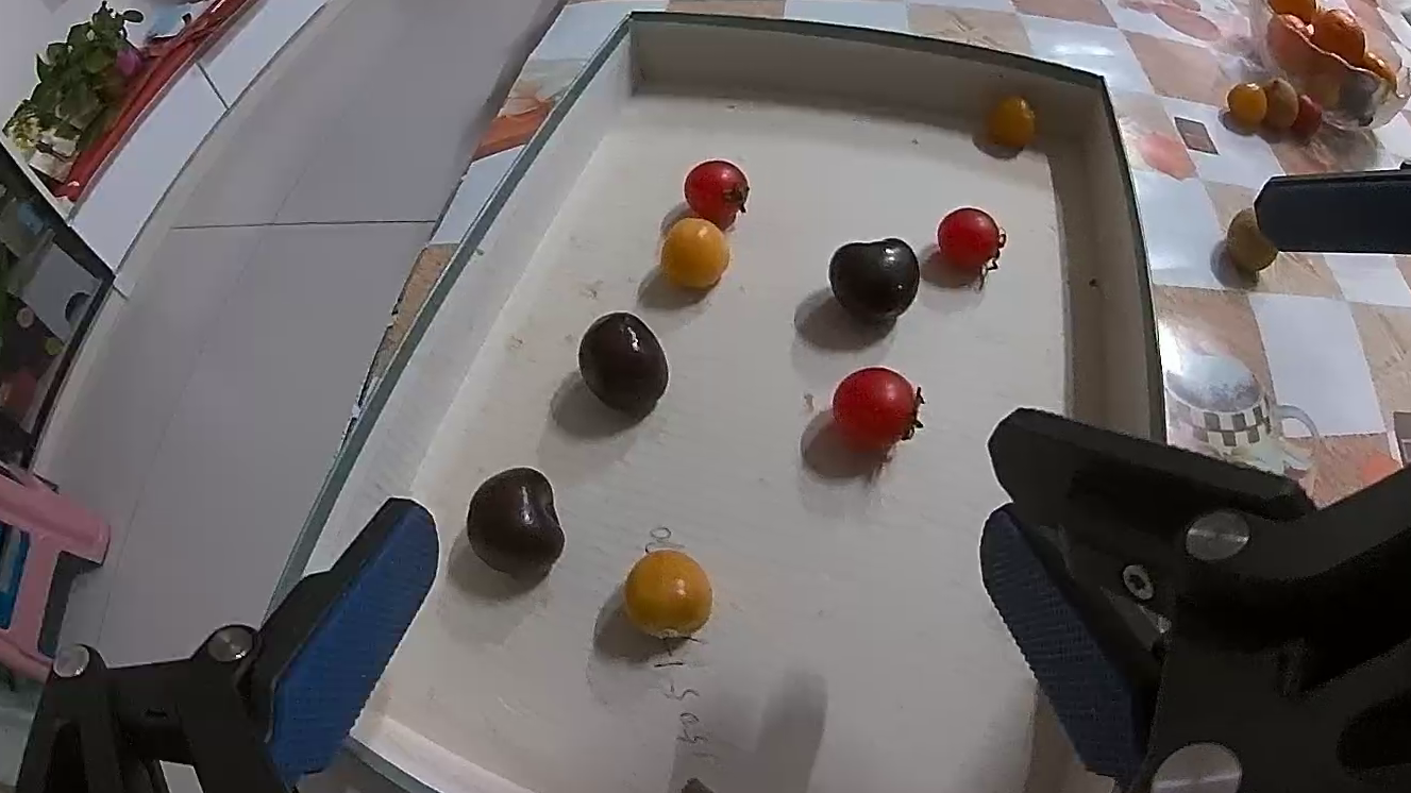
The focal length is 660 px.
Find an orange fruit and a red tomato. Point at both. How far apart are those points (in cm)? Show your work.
Orange fruit: at (667, 590), depth ~ 14.4 cm
Red tomato: at (714, 186), depth ~ 22.2 cm
Offset across the image ~ 10.9 cm
Depth offset = 22.2 - 14.4 = 7.8 cm
Total distance = sqrt(offset across the image**2 + depth offset**2) = sqrt(10.9**2 + 7.8**2) = 13.4 cm
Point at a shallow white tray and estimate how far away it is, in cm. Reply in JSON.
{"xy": [856, 699], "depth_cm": 13.9}
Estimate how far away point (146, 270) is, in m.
1.141
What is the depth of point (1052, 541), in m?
0.081
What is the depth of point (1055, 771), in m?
0.119
